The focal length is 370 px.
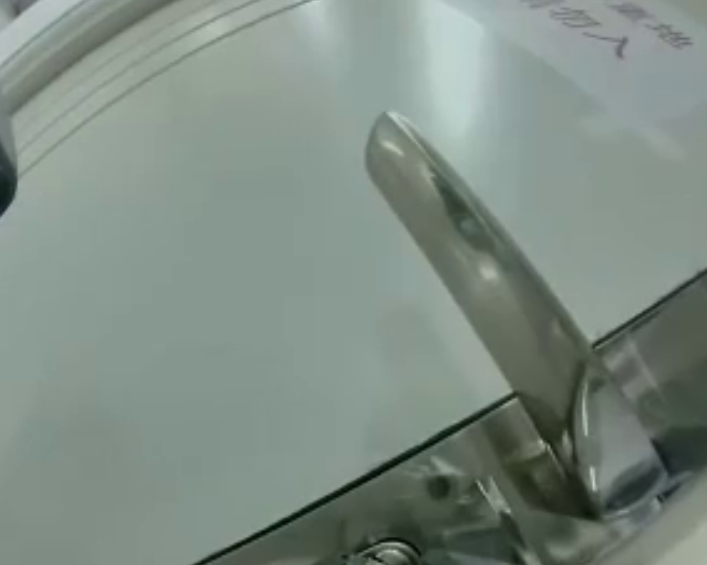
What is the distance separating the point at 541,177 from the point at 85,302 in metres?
0.28

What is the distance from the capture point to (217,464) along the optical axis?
147mm

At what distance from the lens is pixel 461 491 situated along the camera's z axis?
116mm

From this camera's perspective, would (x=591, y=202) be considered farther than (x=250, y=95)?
No

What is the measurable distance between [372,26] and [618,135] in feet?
0.72

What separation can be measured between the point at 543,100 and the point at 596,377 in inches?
8.44

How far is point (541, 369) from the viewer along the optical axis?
8.1 cm

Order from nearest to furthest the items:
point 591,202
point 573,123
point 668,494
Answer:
point 668,494 → point 591,202 → point 573,123

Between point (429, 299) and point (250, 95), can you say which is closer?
point (429, 299)

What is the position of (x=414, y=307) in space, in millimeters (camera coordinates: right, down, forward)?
(27, 11, 166)

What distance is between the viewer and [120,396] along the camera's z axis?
0.18 meters

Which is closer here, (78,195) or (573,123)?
(573,123)

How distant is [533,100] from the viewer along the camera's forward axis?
0.734 ft

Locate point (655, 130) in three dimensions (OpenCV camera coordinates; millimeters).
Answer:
(184, -106, 196)

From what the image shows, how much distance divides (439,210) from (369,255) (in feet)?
0.26

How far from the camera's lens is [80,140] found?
12.95 inches

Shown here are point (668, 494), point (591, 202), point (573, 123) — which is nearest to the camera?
point (668, 494)

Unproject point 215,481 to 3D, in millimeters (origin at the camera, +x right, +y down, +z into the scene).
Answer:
(-62, 83, 143)

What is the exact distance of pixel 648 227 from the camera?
163 mm

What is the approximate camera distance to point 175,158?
0.868ft

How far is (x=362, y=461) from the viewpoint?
0.14 metres

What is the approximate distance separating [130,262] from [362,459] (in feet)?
0.61

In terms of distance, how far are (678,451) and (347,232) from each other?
7.03 inches
